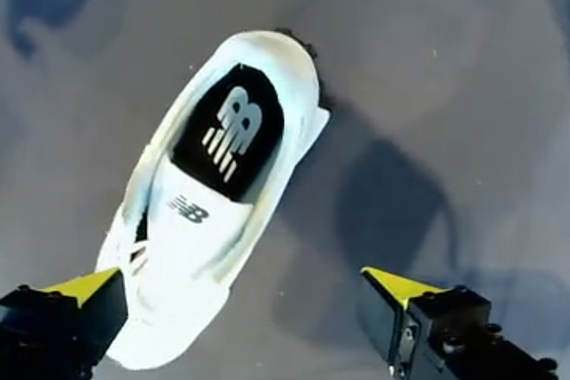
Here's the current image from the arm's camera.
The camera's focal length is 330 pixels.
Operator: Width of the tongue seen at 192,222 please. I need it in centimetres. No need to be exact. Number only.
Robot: 5
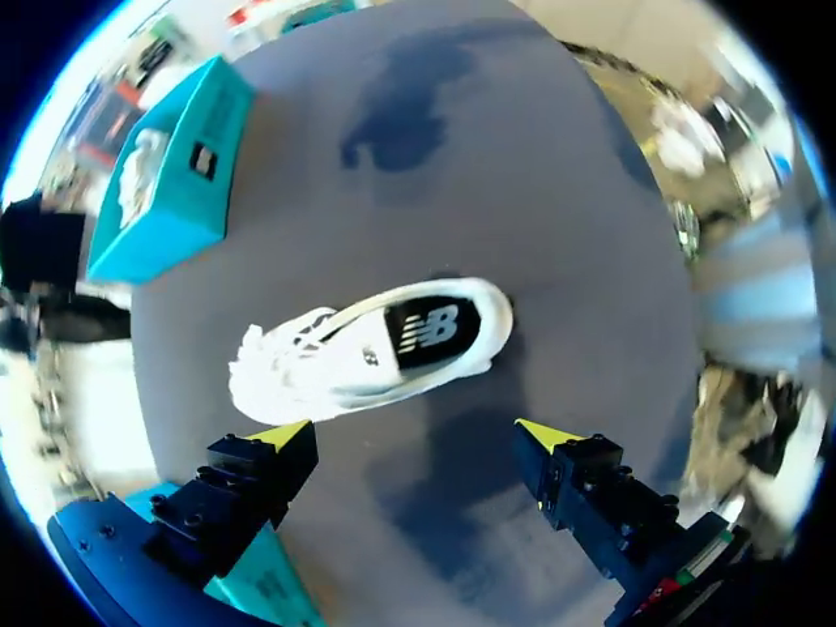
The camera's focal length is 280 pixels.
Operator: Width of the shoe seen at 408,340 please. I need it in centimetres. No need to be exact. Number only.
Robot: 7
